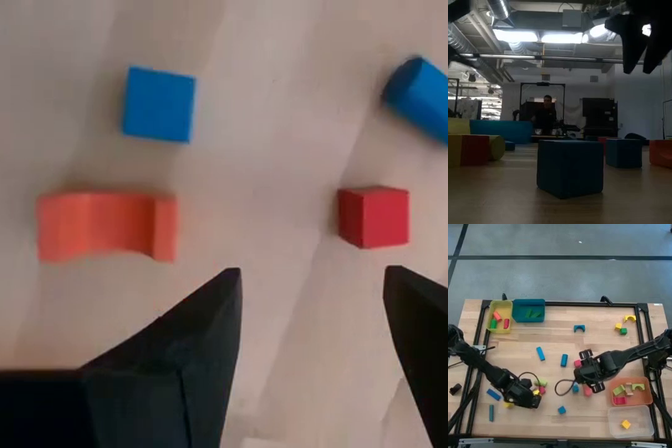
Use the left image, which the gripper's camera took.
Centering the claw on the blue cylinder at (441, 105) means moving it 81 mm right and 40 mm up.
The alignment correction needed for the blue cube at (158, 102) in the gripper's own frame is 62 mm left and 44 mm up.
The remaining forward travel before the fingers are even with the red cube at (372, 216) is 108 mm.
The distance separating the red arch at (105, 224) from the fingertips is 128 mm.
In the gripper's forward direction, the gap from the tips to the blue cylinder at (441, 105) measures 130 mm.
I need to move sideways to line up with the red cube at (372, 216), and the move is 43 mm right.
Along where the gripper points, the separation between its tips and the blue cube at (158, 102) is 93 mm.
